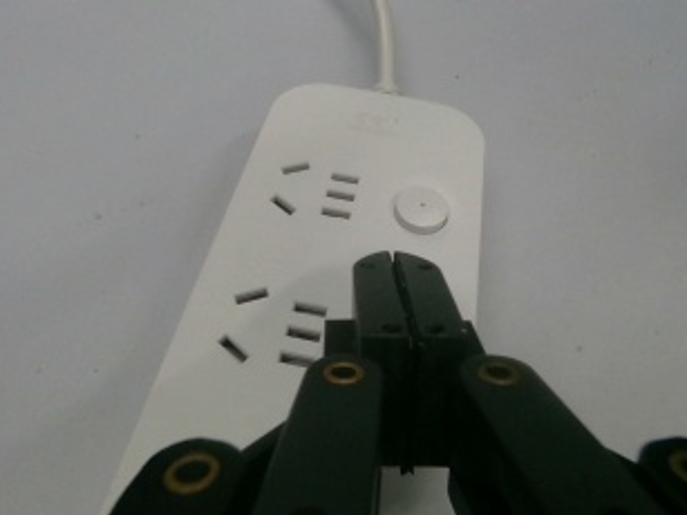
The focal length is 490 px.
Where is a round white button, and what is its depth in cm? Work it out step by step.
Pixel: (424, 211)
Opposite edges: (394, 211), (448, 211)
Size in the image = 448 - 394 = 54 px
True size: about 1.4 cm
Depth = focal length * true size / size in the image = 490 * 1.4 / 54 = 12.7 cm
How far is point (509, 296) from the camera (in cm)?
15.2
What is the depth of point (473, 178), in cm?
13.5
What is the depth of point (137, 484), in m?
0.06
